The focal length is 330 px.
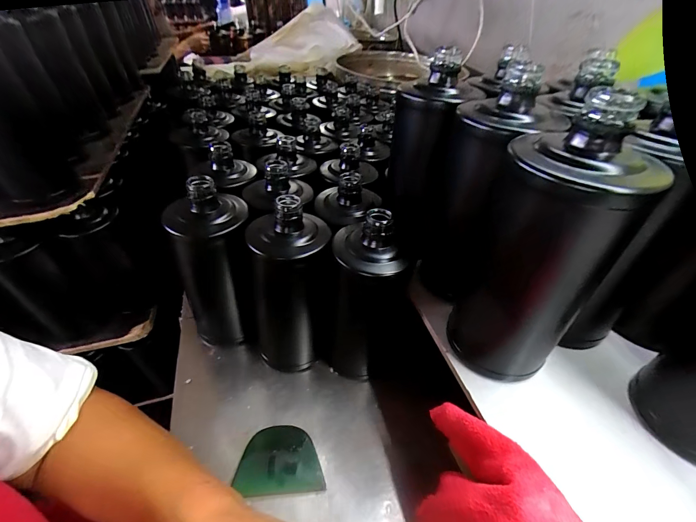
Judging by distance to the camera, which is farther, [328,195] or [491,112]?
[328,195]

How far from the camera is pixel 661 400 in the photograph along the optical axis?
0.777ft

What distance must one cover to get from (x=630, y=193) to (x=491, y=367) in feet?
0.507

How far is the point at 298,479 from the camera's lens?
29.2 centimetres

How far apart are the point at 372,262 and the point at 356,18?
73.8cm

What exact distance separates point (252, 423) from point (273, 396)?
0.035 metres

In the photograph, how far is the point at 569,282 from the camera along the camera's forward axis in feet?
0.661

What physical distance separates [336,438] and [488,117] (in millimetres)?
319

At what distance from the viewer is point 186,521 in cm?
18.7

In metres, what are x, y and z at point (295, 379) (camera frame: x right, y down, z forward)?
(-0.059, 0.134, 0.367)

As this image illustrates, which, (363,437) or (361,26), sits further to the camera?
(361,26)

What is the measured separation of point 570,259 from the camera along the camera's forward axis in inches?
7.67

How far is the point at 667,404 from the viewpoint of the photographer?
23.4 cm

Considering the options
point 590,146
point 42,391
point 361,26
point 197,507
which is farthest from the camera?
point 361,26

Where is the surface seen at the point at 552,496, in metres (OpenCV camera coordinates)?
(0.108, 0.125, 0.173)

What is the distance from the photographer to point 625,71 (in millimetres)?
355

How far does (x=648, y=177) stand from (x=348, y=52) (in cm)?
92.9

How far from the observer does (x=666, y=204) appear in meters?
0.203

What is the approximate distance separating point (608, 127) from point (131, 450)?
360 mm

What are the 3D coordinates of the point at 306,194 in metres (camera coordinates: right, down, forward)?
(-0.046, -0.074, 0.363)

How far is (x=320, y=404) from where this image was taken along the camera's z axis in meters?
0.349

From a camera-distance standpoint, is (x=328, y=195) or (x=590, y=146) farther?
(x=328, y=195)

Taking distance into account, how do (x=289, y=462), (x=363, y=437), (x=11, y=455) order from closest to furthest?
(x=11, y=455) → (x=289, y=462) → (x=363, y=437)
